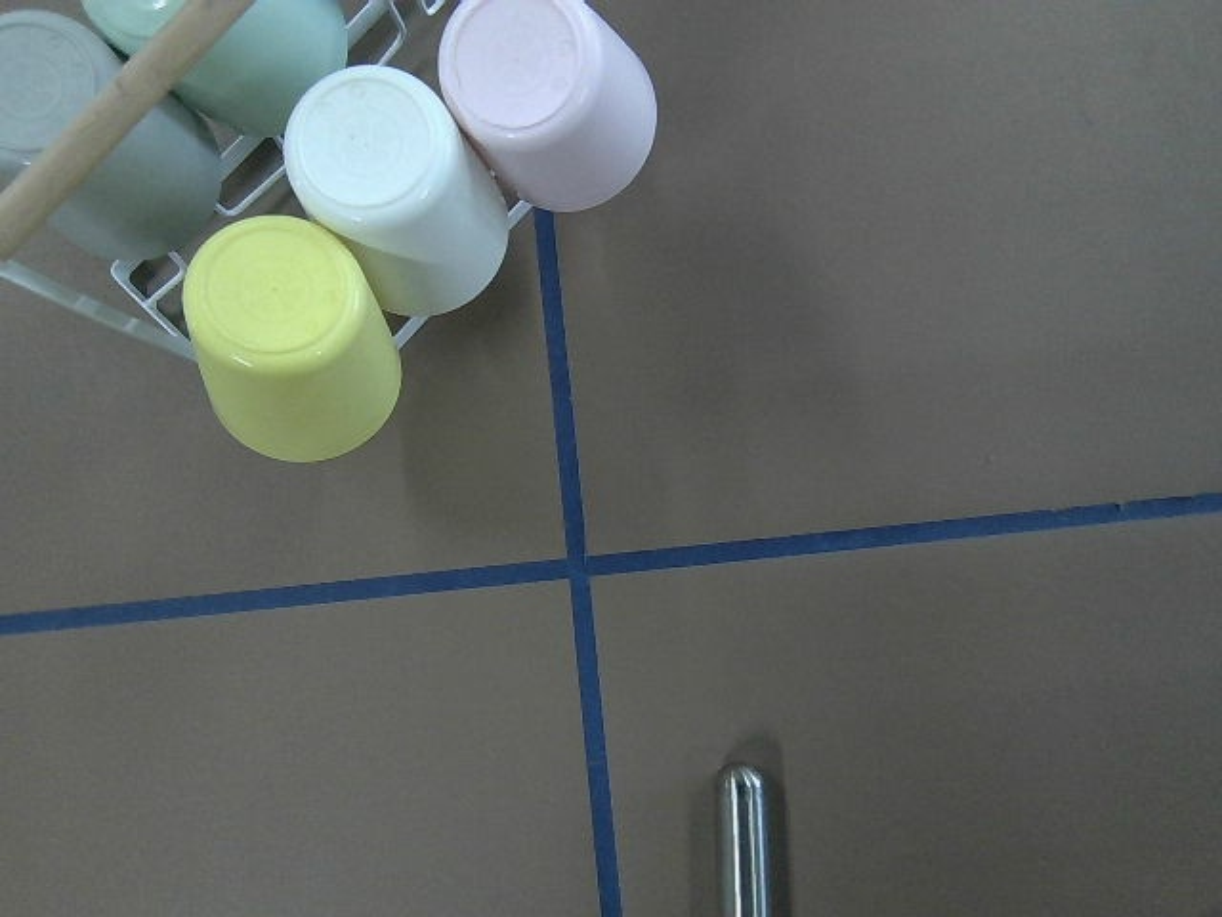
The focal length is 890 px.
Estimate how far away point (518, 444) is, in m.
0.437
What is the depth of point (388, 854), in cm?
42.0
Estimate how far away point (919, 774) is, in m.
0.420
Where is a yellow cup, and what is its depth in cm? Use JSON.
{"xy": [291, 335], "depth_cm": 28.8}
